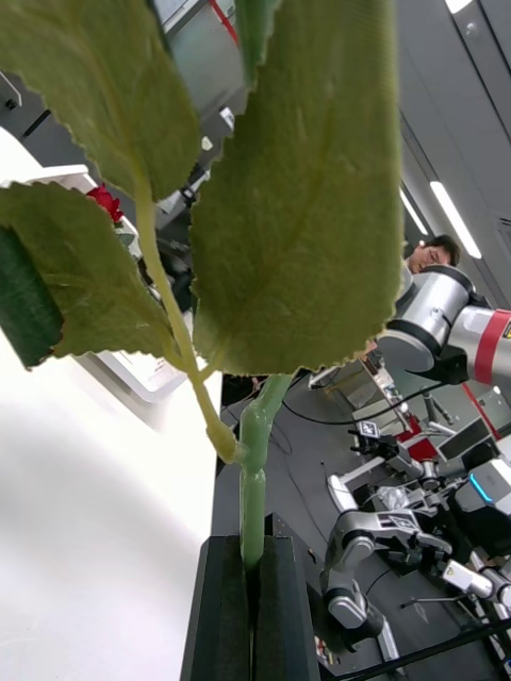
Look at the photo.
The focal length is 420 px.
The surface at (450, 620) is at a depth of 13.1 ft.
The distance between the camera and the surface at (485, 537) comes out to 5.6 ft.
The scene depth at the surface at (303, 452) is 11.9 ft.
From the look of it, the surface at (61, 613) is 1.2 ft from the camera.
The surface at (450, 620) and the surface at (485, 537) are 10.3 ft apart.
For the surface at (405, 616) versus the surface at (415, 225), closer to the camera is the surface at (405, 616).
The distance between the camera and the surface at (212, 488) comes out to 2.3 ft.
